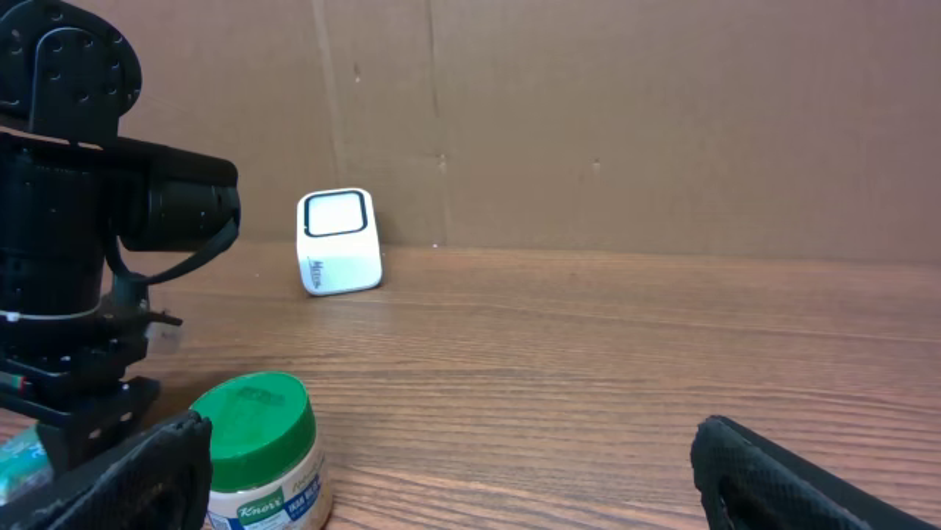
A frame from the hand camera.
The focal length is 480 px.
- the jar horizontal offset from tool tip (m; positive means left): +0.101
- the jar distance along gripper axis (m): 0.099
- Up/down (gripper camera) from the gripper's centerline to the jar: down
